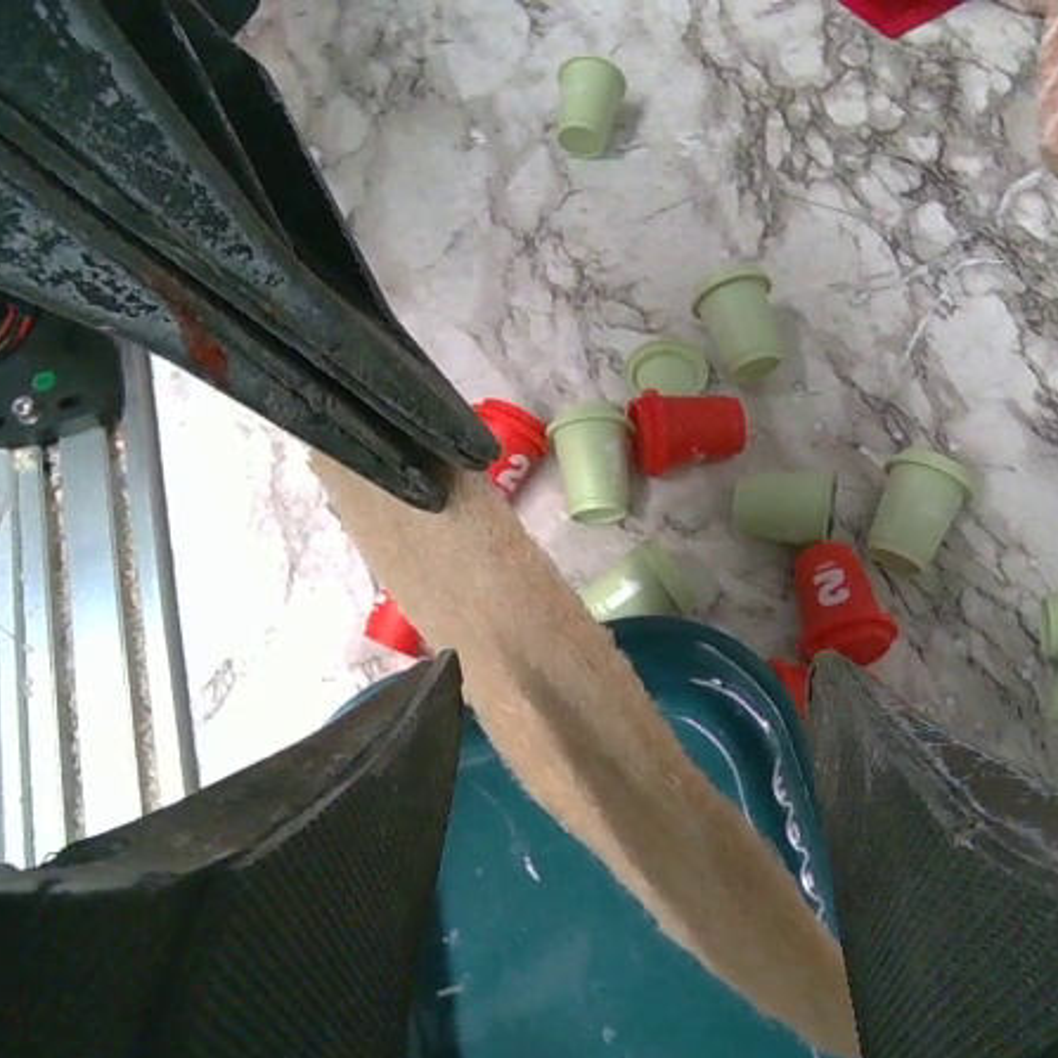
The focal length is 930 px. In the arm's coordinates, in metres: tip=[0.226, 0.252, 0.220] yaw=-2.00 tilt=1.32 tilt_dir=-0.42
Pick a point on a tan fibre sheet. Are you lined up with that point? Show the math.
Tan fibre sheet: pixel (597, 734)
Where the gripper would land if it went straight down: (613, 686)
Error right in the picture ≈ -0.002 m
Error up in the picture ≈ -0.008 m
Picture right, in the arm's axes = (cos(yaw), sin(yaw)) = (cos(-2.00), sin(-2.00)) = (-0.416, -0.909)
Picture up, in the arm's axes = (-sin(yaw), cos(yaw)) = (0.909, -0.416)
Move = error right * picture right + error up * picture up = -0.002 * (-0.416, -0.909) + (-0.008) * (0.909, -0.416) = (-0.006, 0.005) m
Target = tip + move = (0.226, 0.252) + (-0.006, 0.005) = (0.220, 0.257) m
Length of the move = sqrt((-0.006)^2 + 0.005^2) = 0.008 m
Lined up (within 0.02 m)? 0.008 < 0.02, so yes
